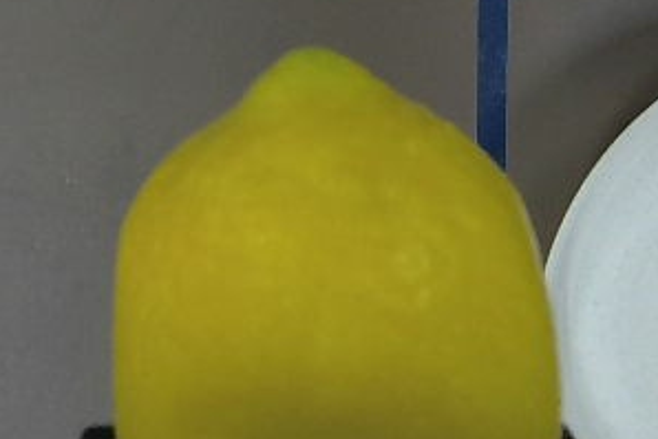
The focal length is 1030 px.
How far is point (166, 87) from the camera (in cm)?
34.4
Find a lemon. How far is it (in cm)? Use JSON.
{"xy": [338, 426], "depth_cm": 12.4}
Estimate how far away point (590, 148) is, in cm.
34.8
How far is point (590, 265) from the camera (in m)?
0.348
